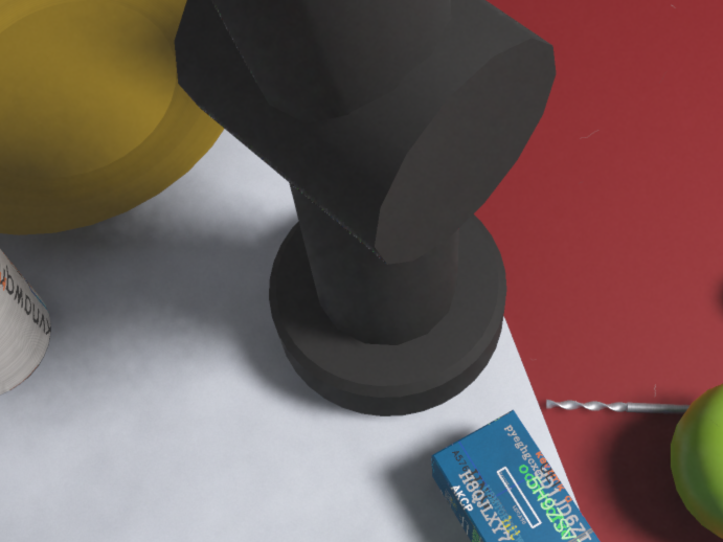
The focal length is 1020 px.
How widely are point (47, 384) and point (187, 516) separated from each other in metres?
0.101

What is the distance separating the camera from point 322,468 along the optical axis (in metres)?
0.481

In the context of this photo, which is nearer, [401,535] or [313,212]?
[313,212]

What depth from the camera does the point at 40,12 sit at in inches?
24.13

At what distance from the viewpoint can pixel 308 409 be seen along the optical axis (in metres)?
0.494

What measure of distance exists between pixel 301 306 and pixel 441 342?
6.8cm

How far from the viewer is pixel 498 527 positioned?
42.8 centimetres

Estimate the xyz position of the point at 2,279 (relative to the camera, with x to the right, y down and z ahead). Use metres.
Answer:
(-0.161, 0.004, 0.460)

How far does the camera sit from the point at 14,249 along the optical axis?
0.546 metres

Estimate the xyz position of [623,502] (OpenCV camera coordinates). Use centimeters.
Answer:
(11.9, 10.6, 46.7)

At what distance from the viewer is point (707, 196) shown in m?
0.534

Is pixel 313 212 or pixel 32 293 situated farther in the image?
pixel 32 293

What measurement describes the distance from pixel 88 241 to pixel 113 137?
0.063 m

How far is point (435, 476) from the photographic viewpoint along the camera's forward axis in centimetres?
46.4

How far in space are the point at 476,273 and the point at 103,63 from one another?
261 mm

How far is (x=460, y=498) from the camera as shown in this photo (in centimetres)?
43.4

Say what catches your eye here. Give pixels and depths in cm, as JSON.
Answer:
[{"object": "plate", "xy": [63, 91], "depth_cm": 58.5}]

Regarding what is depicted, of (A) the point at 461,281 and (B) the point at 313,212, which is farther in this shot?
(A) the point at 461,281
